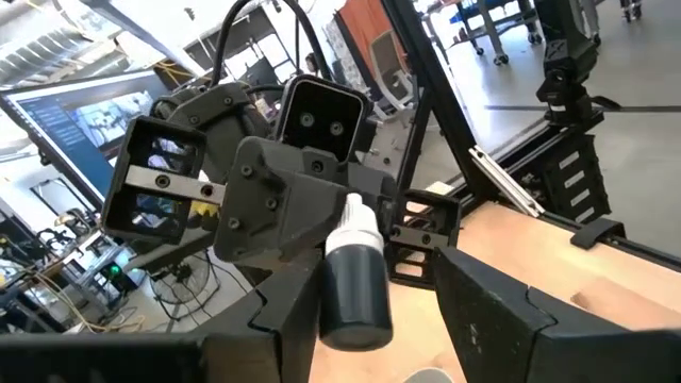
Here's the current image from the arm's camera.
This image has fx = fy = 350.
> Give the straight-line distance between the small bottle at pixel (355, 320) and the tool tip.
Options: 2 centimeters | 3 centimeters
3 centimeters
> From what the wrist cam shows, up or down to be dead-on the white cap at pixel (355, 232)?
Options: down | up
up
> In this picture, how far from the camera is the white cap at pixel (355, 232)?
Options: 19 centimeters | 10 centimeters
10 centimeters
